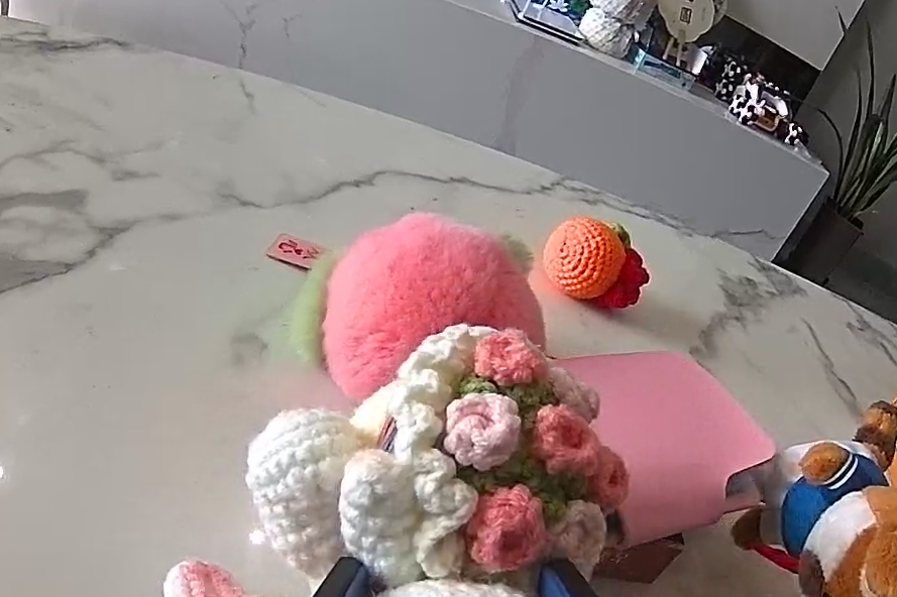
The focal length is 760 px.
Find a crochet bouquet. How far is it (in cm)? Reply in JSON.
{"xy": [474, 471], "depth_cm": 14.4}
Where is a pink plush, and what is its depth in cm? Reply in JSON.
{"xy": [418, 275], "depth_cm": 25.1}
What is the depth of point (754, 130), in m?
1.548
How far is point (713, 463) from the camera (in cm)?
24.8
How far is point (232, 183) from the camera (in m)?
0.358
